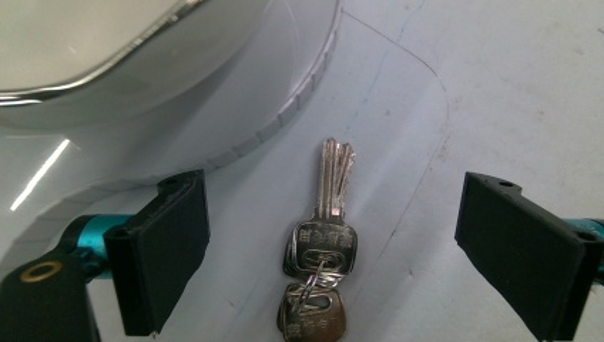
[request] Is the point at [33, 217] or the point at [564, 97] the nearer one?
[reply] the point at [33, 217]
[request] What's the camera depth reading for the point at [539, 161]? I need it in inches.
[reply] 5.1 in
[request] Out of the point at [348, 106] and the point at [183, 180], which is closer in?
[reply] the point at [183, 180]
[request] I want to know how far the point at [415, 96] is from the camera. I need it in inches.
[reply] 5.2 in
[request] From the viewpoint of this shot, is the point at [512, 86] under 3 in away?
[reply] no
